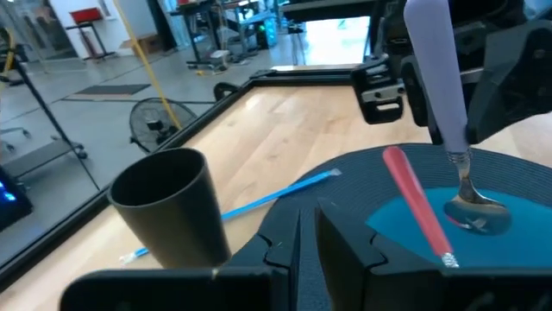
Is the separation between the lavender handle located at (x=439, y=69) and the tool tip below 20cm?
yes
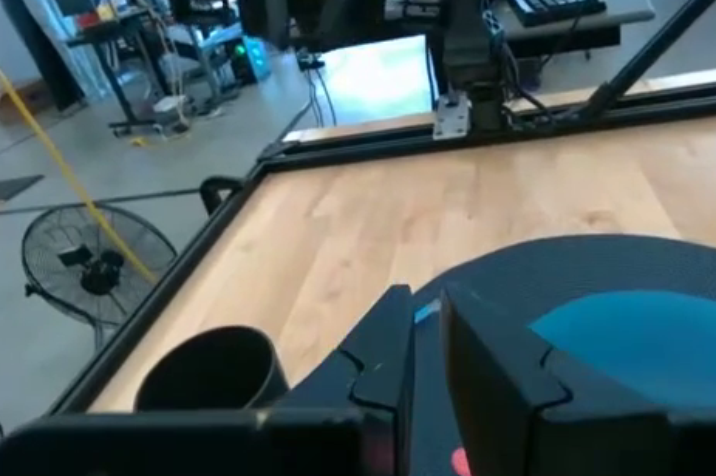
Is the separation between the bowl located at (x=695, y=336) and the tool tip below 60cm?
yes
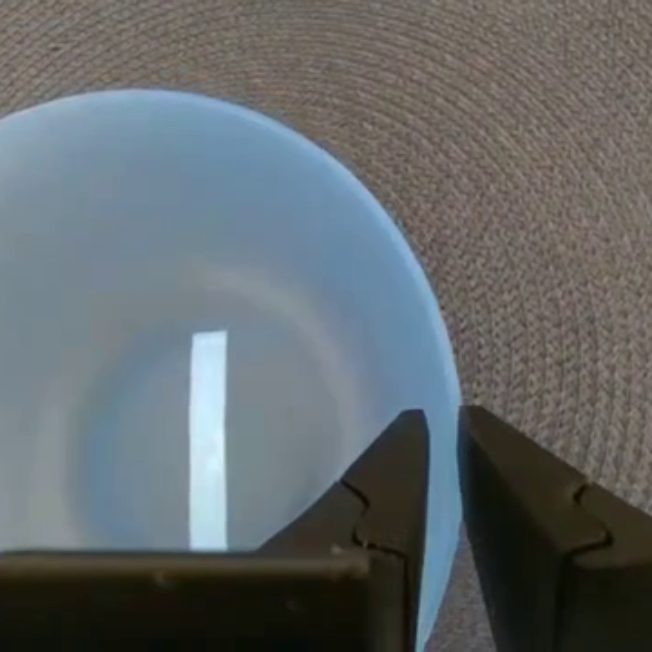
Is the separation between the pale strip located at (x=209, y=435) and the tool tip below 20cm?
yes
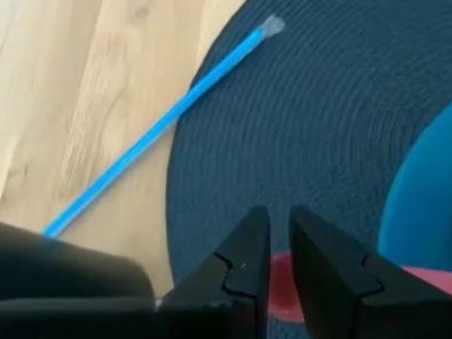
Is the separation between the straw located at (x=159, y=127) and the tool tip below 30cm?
yes
